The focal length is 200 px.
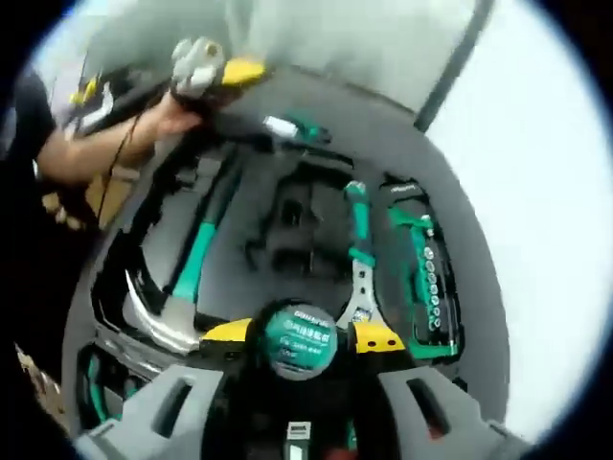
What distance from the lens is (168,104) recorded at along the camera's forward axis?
0.232 metres

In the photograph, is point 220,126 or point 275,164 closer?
point 275,164

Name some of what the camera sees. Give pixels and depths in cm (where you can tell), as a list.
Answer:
- open black toolbox [124, 287]
- wrench [356, 254]: 18.3 cm
- green-handled hammer [192, 259]: 14.4 cm
- white wall [546, 192]
- green socket strip [422, 278]: 18.8 cm

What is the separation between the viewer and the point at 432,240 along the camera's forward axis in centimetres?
22.6

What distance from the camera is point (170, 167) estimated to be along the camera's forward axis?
19.1 centimetres

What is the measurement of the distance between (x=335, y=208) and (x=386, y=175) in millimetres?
123

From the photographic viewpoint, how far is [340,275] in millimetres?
167

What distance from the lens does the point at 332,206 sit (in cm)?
20.9

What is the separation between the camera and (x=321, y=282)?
16.0cm

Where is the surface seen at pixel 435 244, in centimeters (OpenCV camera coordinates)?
(17.0, 2.0, 22.3)

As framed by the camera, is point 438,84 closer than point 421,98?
Yes

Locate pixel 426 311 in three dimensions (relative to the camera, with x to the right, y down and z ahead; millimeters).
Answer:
(124, 83, 165)

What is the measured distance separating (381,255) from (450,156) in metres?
0.585

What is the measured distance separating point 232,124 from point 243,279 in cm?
24.8

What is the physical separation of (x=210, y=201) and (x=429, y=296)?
0.244 m

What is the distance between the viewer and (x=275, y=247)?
0.551ft

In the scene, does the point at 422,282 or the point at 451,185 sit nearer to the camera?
the point at 422,282

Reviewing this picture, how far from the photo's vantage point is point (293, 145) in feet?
0.830
